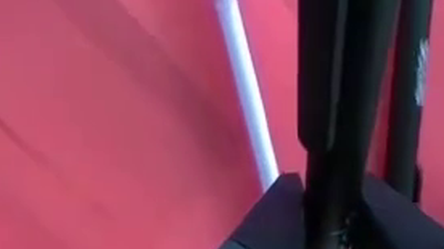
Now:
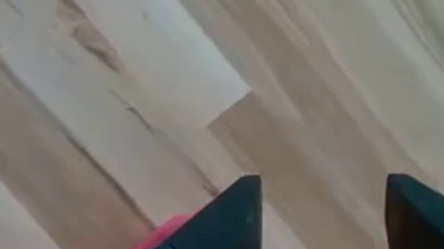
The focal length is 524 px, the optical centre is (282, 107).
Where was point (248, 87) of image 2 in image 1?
out of view
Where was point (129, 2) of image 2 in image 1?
out of view
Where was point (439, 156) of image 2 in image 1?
out of view
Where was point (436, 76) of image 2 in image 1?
out of view
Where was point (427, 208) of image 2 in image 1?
on the gripper
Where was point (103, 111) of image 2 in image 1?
out of view
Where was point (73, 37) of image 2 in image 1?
out of view
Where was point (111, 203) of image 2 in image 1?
out of view
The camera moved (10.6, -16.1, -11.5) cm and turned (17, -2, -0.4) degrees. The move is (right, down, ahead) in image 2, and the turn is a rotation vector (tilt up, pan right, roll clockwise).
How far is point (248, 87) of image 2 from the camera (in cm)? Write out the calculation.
In image 1: out of view, so can't triangulate
Estimated depth ≈ 29.8 cm
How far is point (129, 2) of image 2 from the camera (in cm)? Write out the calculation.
In image 1: out of view, so can't triangulate
Estimated depth ≈ 28.7 cm
